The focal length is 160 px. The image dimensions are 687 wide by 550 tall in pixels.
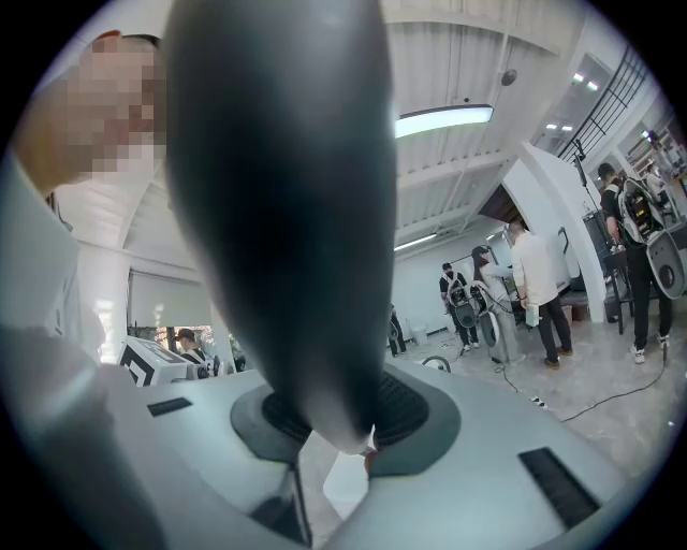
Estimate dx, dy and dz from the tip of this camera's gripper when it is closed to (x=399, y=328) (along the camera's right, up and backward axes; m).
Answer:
(1.352, -1.240, -3.688)

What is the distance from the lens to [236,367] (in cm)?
261.6

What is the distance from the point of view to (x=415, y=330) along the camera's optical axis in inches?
160.87

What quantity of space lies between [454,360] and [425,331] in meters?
1.718

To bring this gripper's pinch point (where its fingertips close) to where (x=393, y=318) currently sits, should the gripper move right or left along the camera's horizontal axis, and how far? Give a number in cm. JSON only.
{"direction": "right", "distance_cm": 116.9}

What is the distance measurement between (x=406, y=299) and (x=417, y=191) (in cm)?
327.5

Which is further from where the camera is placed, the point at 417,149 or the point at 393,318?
the point at 393,318

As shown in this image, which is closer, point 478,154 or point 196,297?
point 478,154

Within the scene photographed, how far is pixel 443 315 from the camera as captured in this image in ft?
14.569

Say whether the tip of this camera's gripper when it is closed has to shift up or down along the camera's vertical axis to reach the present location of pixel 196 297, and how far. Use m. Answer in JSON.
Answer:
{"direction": "down", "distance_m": 0.332}

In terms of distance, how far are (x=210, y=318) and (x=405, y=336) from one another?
5009 millimetres

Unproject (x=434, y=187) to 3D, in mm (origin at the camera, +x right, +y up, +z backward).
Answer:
(1576, 1571, -2462)

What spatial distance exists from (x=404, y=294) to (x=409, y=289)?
23.9 centimetres

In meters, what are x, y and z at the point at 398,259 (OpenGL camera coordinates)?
(1.639, 0.506, -4.825)

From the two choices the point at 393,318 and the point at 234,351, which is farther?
the point at 393,318

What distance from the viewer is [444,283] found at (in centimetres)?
267.5

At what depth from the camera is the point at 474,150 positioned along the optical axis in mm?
1660

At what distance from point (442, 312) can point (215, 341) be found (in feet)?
18.934

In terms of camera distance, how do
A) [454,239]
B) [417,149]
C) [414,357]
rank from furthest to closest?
[454,239]
[414,357]
[417,149]

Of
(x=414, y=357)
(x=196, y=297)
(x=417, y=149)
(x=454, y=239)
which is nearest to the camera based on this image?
(x=417, y=149)

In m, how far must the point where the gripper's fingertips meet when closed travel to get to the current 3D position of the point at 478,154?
3.293

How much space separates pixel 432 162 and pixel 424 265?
346.0cm

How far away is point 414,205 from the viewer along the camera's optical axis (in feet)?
9.583

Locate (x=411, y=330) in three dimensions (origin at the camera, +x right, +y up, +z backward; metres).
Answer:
(1.861, -1.530, -4.247)

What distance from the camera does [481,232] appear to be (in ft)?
14.311

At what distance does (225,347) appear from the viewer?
8.465 ft

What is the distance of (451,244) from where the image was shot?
4.654 m
